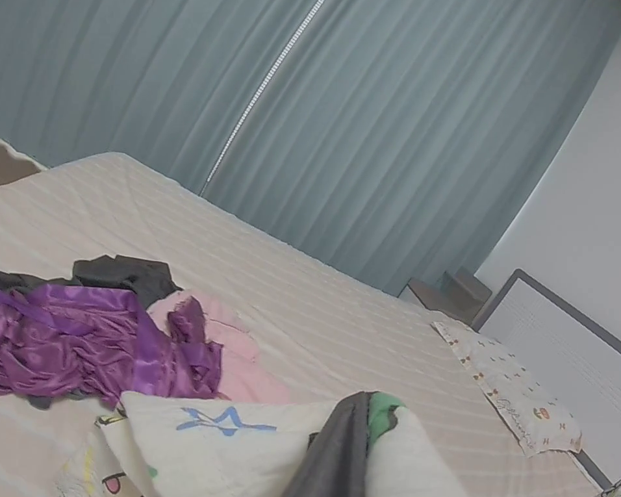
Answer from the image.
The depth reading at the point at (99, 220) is 0.79 m.
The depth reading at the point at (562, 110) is 1.59 m.
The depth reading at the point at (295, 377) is 0.70 m.
